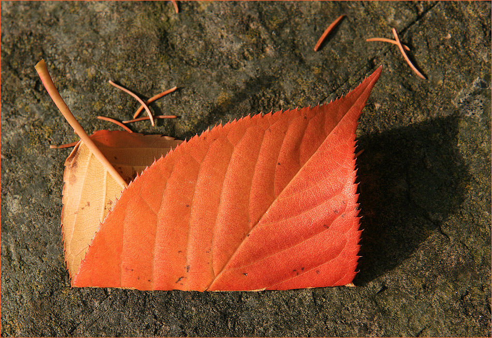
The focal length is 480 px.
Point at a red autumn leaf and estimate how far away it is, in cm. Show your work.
Pixel: (241, 209)
Edge pixels: (73, 281), (353, 163)
Size in the image = sqrt((353 - 73)^2 + (281 - 163)^2) = 304 px
Actual size: about 5.8 cm
Depth = focal length * actual size / size in the image = 480 * 5.8 / 304 = 9.2 cm
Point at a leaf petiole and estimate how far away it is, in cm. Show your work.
Pixel: (74, 122)
Edge pixels: (35, 66), (122, 187)
Size in the image = sqrt((122 - 35)^2 + (187 - 66)^2) = 149 px
Actual size: about 2.7 cm
Depth = focal length * actual size / size in the image = 480 * 2.7 / 149 = 8.7 cm
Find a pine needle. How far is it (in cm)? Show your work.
Pixel: (147, 118)
Edge pixels: (122, 121), (176, 116)
Size in the image = sqrt((176 - 122)^2 + (121 - 116)^2) = 54 px
Actual size: about 1.3 cm
Depth = focal length * actual size / size in the image = 480 * 1.3 / 54 = 11.6 cm
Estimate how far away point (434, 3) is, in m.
0.118
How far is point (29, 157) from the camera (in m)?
0.112
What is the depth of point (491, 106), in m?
0.111
